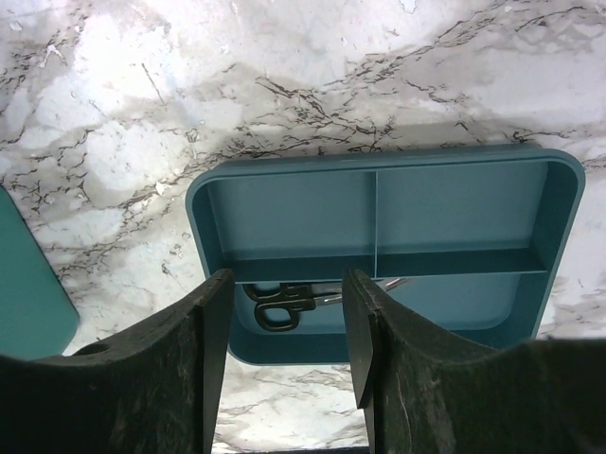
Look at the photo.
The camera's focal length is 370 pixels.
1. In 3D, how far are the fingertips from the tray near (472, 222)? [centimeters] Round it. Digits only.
15
